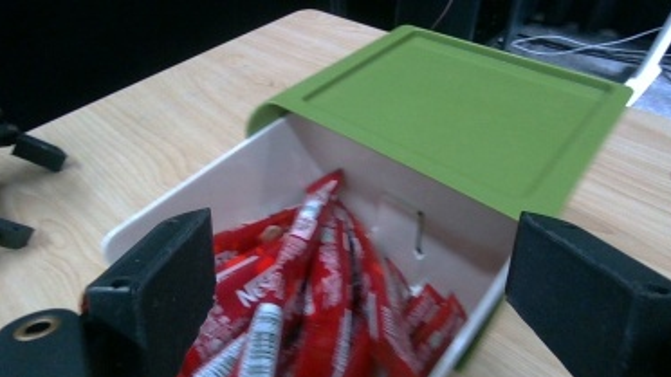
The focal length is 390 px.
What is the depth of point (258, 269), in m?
0.187
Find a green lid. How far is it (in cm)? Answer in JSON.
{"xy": [491, 119], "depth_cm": 18.4}
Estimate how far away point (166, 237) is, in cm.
7.9
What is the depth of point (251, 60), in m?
0.509
